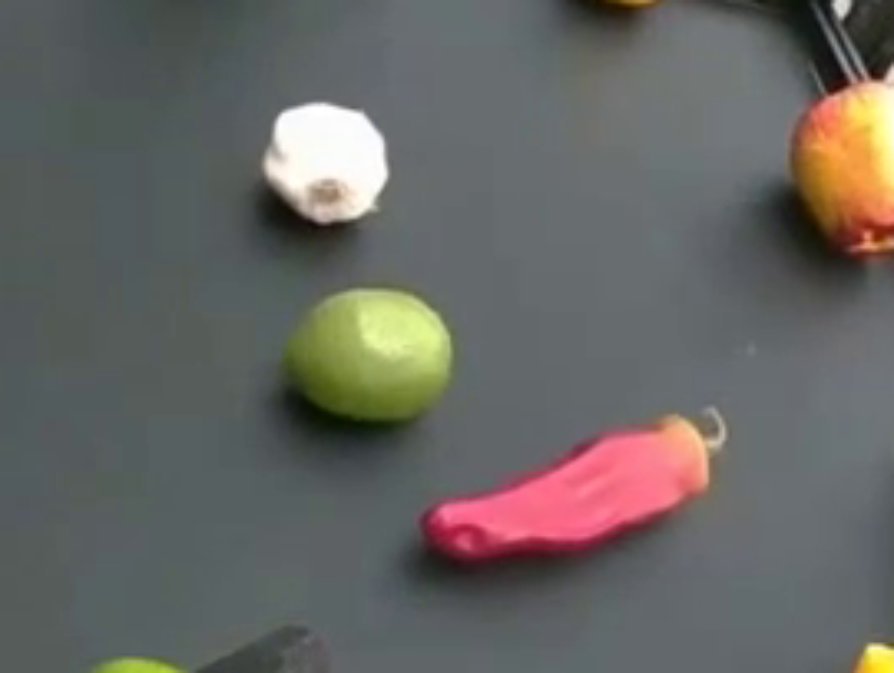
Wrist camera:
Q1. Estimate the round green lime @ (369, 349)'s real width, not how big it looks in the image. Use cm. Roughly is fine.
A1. About 6 centimeters across.

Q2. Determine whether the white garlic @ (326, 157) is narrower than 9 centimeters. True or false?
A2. True.

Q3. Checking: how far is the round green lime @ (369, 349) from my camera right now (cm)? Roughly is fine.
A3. Maybe 38 centimeters.

